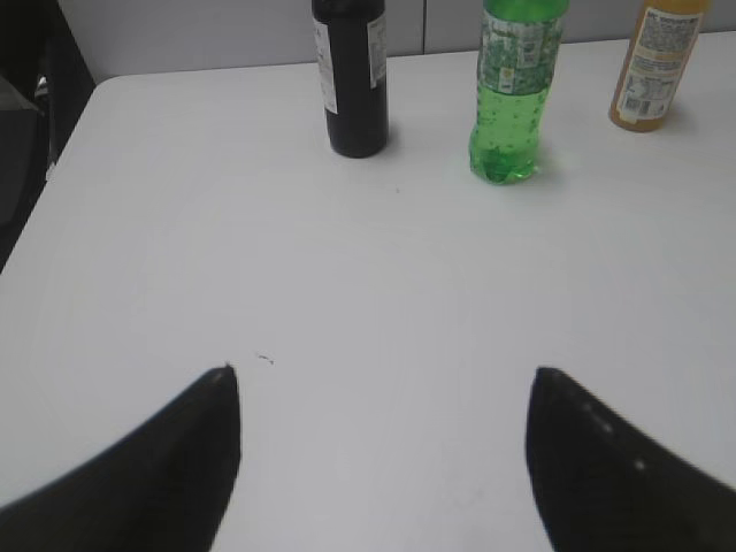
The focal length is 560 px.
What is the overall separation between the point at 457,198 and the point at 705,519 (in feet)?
1.378

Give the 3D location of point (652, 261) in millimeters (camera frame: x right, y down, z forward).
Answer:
(209, 2, 422)

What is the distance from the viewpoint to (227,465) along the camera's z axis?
110 mm

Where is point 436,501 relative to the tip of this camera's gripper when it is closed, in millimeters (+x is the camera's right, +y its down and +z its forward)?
(33, 99, 188)

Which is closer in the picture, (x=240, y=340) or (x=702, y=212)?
(x=240, y=340)

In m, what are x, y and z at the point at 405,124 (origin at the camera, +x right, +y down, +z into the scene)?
(0.033, -0.133, 0.555)

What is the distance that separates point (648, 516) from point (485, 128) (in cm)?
41.6

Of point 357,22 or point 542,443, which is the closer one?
point 542,443

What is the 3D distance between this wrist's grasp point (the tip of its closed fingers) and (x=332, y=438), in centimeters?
22.8

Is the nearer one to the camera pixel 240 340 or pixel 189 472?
pixel 189 472

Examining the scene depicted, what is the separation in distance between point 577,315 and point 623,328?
0.030 meters

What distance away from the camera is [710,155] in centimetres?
50.9

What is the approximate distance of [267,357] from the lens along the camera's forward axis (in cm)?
37.4

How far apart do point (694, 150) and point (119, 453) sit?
0.557 metres

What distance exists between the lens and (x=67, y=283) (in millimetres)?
422

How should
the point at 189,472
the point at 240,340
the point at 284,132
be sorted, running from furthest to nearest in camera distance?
the point at 284,132
the point at 240,340
the point at 189,472

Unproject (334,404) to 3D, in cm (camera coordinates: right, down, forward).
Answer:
(-2.3, 8.9, 34.9)

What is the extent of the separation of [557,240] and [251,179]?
0.265m

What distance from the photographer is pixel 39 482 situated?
32.0cm

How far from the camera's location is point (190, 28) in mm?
615

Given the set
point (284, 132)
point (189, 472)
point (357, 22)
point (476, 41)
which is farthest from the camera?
point (476, 41)

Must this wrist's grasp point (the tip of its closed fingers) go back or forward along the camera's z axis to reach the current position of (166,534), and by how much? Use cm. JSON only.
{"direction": "back", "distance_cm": 3.8}

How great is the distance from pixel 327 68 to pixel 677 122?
1.116ft

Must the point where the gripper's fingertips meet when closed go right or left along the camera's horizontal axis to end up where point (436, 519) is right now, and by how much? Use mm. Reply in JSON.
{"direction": "right", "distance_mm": 32}

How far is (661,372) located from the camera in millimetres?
358

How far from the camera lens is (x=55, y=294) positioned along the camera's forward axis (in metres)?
0.415

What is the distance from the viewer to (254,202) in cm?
48.1
